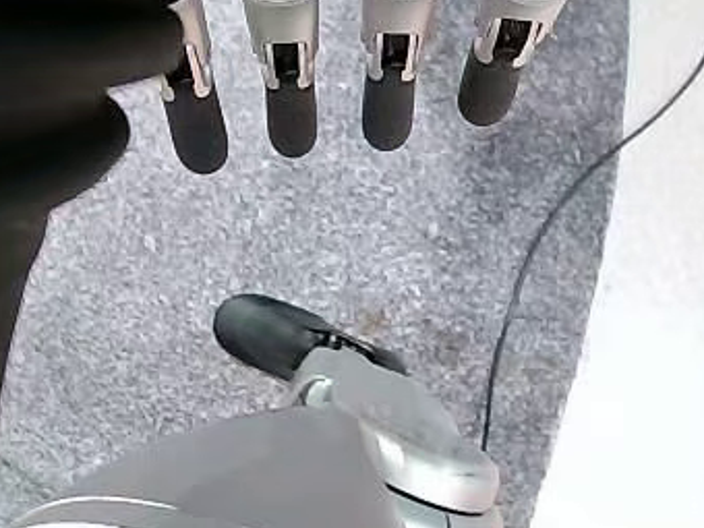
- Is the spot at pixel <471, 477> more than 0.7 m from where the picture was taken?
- Nope
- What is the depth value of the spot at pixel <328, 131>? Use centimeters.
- 68.9 cm
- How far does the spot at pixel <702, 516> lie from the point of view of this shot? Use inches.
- 26.2 in
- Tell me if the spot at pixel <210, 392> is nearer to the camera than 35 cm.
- Nope
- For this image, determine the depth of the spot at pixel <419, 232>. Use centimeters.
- 67.9 cm
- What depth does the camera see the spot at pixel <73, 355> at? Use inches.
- 24.9 in
